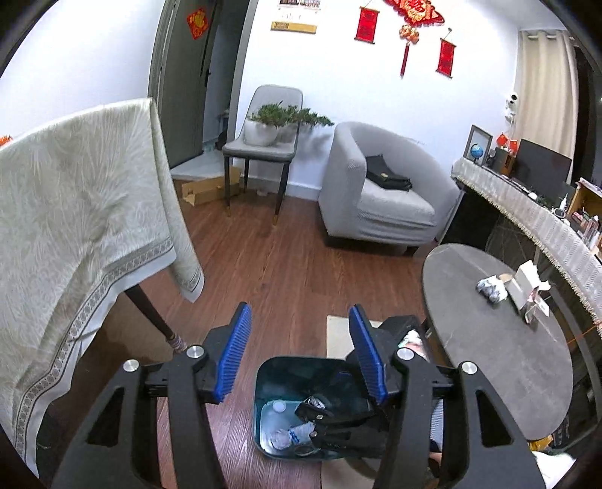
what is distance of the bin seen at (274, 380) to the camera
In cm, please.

The estimated depth of the bin seen at (274, 380) from the camera is 50.6 cm.

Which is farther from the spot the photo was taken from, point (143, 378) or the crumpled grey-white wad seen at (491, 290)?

Between point (143, 378) and the crumpled grey-white wad seen at (491, 290), the greater distance from the camera belongs to the crumpled grey-white wad seen at (491, 290).

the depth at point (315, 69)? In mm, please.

The depth of point (315, 69) is 1220 mm.

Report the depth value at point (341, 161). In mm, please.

The depth of point (341, 161) is 1032 mm.

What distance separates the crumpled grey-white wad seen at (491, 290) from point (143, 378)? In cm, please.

The crumpled grey-white wad seen at (491, 290) and point (143, 378) are 46.3 cm apart.

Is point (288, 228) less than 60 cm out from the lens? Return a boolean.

False

